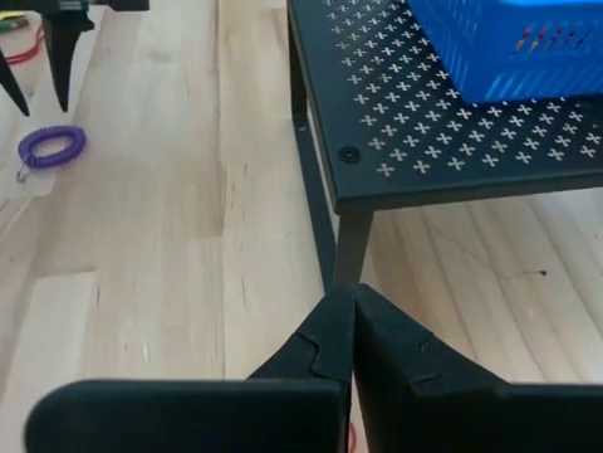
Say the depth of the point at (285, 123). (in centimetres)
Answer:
39.0 cm
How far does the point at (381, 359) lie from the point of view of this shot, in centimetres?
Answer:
7.1 cm
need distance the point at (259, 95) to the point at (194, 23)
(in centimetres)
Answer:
16.0 cm
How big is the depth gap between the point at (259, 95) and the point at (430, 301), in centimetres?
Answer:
13.0 cm
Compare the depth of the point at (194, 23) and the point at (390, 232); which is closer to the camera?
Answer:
The point at (390, 232)
